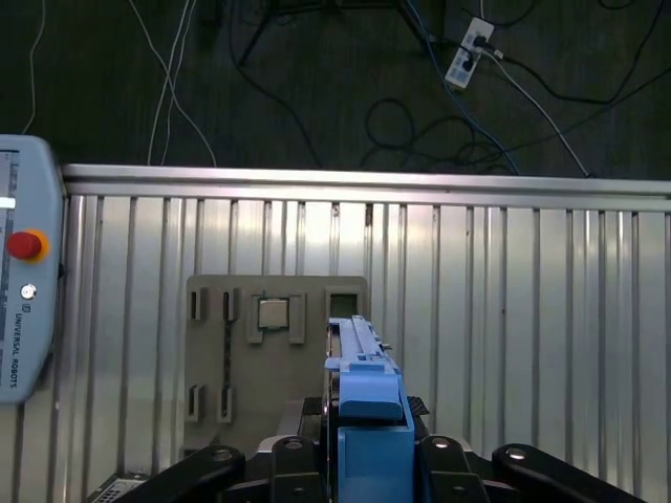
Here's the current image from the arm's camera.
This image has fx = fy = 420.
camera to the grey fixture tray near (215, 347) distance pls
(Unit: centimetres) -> approx. 47.5 cm
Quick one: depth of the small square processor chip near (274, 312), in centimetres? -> approx. 46.9 cm
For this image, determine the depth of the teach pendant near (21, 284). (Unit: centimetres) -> approx. 45.1 cm
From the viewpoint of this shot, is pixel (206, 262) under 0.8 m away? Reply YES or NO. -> YES
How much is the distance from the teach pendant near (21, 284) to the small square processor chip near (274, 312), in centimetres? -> approx. 27.8 cm
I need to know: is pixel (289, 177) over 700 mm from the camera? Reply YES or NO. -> NO
